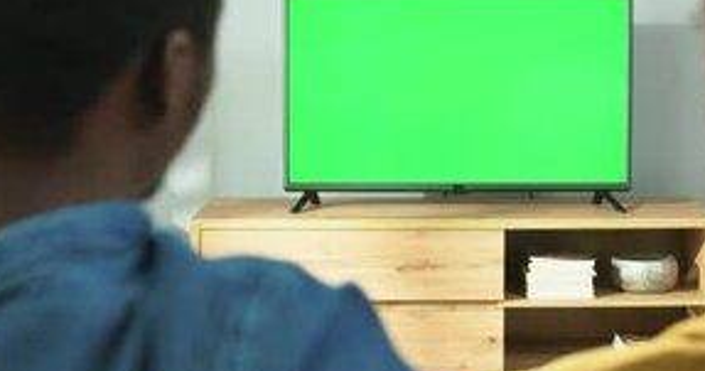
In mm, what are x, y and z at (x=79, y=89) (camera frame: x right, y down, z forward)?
(-132, -47, 717)

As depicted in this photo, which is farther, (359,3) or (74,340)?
(359,3)

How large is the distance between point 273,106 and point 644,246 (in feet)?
4.07

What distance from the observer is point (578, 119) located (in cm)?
422

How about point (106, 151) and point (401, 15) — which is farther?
point (401, 15)

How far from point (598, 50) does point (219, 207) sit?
1218mm

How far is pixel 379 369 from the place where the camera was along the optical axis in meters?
0.60

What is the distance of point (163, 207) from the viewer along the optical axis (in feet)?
15.4

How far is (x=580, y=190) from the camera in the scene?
4236 millimetres

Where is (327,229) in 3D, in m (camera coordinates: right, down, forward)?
(-0.07, 0.12, 4.11)

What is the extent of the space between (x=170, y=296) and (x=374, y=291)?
347cm

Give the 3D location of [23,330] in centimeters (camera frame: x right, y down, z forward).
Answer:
(-14, 6, 64)

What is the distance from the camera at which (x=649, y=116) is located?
4.55 meters

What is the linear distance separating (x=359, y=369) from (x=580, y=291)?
11.7ft

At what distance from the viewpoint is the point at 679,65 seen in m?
4.53

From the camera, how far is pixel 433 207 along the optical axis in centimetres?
430

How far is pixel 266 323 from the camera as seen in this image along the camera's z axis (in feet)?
1.97

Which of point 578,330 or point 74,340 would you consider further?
point 578,330

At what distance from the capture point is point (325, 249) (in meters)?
4.12

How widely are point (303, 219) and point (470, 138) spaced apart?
0.55 m

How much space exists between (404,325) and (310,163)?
56 centimetres
